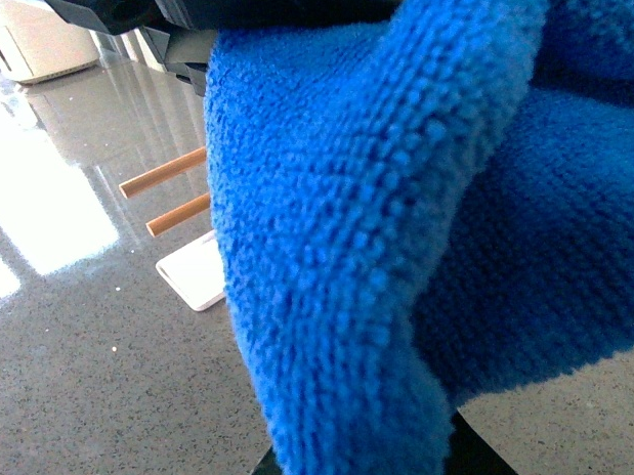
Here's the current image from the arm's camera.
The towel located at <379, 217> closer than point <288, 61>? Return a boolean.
true
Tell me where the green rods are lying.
The two rods are orange-brown rather than green, and they are to the left of the blue fabric.
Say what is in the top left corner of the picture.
It is a pale, cream-coloured object with rounded edges, only partly in view.
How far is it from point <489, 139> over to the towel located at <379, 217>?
2.0 centimeters
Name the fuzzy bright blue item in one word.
Cloth
